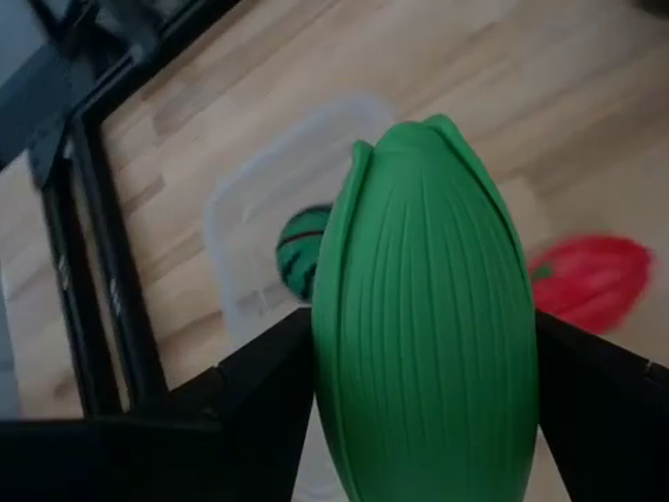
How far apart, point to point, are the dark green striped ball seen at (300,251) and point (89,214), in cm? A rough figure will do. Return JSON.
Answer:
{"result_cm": 24}
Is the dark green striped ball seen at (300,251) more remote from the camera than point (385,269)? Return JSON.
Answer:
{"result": true}
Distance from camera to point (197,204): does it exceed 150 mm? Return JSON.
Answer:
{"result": true}
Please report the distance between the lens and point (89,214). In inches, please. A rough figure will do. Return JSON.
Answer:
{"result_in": 17}
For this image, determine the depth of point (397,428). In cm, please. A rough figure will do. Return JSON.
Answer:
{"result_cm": 9}
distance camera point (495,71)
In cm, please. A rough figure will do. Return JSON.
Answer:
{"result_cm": 27}
